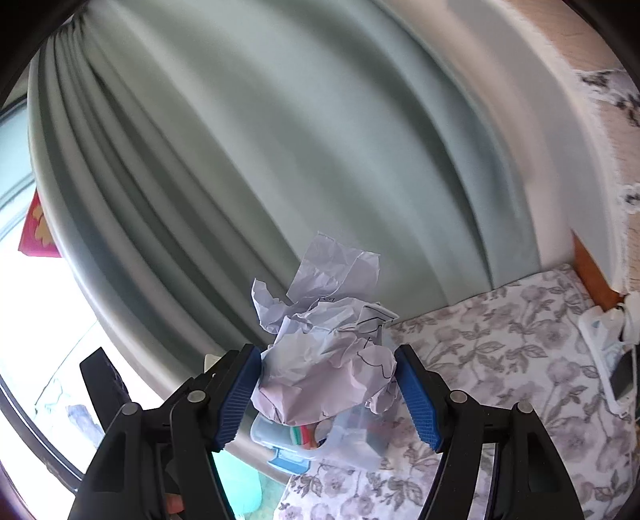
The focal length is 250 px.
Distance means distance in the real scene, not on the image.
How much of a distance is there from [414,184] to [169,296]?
47.3 cm

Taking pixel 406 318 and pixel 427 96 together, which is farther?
pixel 406 318

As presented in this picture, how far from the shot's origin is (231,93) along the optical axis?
1.065 feet

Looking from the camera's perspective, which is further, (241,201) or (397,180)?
(241,201)

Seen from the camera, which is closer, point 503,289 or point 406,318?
point 503,289

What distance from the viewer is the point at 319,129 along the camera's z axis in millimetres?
362

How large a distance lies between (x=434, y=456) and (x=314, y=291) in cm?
35.0

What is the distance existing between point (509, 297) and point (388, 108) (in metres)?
0.435

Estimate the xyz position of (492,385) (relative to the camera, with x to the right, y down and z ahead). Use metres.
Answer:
(0.279, 0.174, 0.313)

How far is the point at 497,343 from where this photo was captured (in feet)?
1.202

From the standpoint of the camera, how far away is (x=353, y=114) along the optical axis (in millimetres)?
313

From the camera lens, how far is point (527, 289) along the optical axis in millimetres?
391

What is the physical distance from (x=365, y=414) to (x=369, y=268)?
0.289 meters

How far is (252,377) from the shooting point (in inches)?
3.75

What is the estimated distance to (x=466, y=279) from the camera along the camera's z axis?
0.449 metres

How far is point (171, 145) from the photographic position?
436 mm

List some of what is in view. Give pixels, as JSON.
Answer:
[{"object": "clear container", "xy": [352, 440]}, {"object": "plug", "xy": [608, 340]}]

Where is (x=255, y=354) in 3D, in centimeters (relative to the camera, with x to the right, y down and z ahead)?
(-3.0, 3.2, 10.2)
